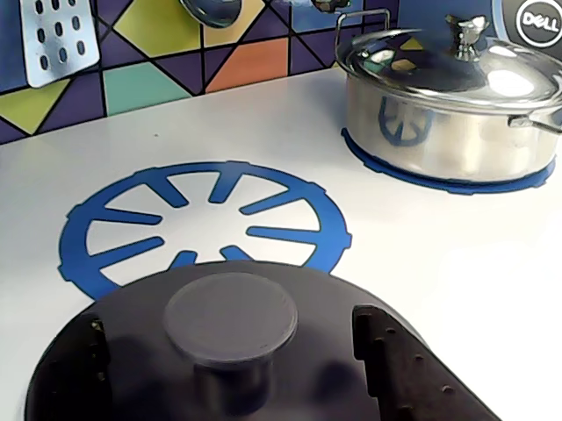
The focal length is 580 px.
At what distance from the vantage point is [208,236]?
0.596 feet

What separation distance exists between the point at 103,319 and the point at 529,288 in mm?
118

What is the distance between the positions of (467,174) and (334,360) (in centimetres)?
10.8

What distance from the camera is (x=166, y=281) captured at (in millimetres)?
154

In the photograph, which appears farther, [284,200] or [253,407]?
[284,200]

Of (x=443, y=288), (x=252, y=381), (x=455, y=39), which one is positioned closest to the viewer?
(x=252, y=381)

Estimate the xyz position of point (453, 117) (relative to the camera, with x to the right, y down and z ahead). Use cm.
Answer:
(5.4, -3.1, 20.1)

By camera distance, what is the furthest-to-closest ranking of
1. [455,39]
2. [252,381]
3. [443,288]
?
1. [455,39]
2. [443,288]
3. [252,381]

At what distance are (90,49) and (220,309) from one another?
164 millimetres

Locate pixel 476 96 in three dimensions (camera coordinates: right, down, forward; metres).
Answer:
(0.061, -0.039, 0.199)

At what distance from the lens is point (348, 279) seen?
0.542ft

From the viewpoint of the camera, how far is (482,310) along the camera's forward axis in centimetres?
15.5

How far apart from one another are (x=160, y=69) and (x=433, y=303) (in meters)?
0.182

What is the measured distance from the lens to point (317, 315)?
144 millimetres

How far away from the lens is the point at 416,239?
0.184 m

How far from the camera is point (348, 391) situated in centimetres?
12.2

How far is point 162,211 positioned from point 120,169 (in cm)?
3.8

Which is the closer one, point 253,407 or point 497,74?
point 253,407

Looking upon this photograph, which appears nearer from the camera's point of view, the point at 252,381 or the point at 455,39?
the point at 252,381

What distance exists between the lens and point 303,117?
0.271 metres

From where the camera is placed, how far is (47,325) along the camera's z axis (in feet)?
0.470

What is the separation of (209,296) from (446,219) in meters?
0.106

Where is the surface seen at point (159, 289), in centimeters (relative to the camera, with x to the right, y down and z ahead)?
(-3.7, 2.2, 15.0)
